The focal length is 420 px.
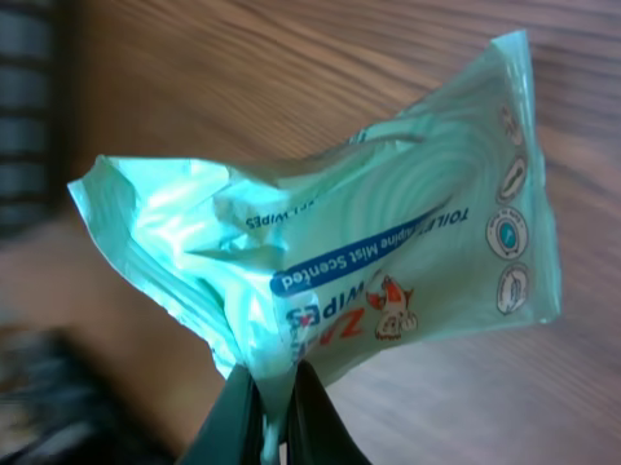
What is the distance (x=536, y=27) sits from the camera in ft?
0.623

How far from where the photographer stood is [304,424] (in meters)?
0.067

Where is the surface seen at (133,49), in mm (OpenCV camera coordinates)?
(-138, -144, 315)

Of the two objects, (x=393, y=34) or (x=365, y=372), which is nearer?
(x=393, y=34)

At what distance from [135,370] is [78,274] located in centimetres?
11.6

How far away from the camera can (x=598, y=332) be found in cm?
20.4

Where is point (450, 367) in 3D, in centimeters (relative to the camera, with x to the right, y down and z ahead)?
(7.8, 7.6, 24.2)

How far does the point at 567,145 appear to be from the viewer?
19.4 cm

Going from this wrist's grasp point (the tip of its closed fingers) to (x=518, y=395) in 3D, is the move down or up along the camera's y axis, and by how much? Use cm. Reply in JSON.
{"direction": "down", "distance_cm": 5.1}

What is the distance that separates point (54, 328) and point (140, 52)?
0.329 metres

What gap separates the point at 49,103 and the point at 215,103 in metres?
0.148

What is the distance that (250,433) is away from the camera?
0.067 m

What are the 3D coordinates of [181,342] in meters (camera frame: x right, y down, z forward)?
(-0.110, 0.094, 0.349)

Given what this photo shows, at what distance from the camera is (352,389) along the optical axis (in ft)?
0.914

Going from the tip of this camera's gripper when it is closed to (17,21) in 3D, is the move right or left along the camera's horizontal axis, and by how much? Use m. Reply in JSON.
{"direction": "left", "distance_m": 0.193}

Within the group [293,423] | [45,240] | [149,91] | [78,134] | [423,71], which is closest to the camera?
[293,423]

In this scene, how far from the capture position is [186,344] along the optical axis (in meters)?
0.346

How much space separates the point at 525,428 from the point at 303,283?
20.7cm

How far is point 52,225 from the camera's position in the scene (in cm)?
41.9

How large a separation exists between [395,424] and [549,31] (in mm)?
227

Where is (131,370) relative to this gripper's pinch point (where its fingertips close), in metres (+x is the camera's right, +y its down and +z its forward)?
(-0.164, 0.099, 0.296)

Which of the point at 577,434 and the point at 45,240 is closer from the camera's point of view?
the point at 577,434

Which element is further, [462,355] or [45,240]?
[45,240]

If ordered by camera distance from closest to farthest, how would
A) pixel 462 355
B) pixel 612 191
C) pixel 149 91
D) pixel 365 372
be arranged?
pixel 612 191 < pixel 462 355 < pixel 365 372 < pixel 149 91

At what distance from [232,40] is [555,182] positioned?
0.204m

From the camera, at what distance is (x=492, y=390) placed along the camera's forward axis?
0.233 m

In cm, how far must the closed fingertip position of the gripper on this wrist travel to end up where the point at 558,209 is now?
16.7
